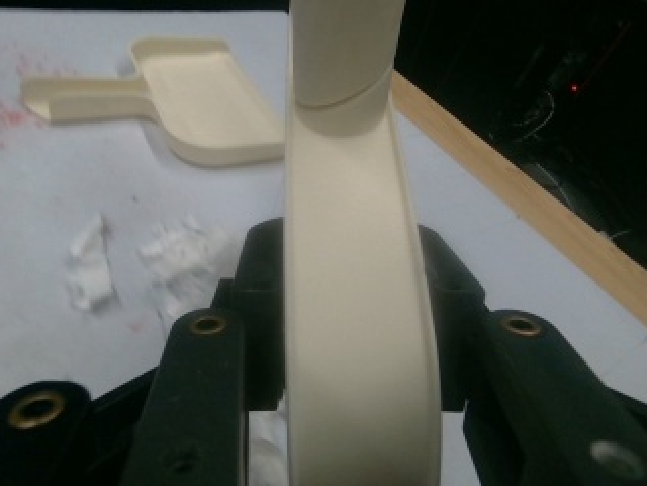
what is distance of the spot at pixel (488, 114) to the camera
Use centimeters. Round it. I'd estimate 161 cm.
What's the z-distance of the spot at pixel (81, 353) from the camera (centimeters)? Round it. About 20 cm.
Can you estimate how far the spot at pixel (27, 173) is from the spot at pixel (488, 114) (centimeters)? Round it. Roughly 160 cm in a straight line.
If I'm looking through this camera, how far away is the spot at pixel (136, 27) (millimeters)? Its depth is about 435 mm.
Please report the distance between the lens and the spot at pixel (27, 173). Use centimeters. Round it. Somewhere near 26 cm.
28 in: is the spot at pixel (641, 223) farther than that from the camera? yes
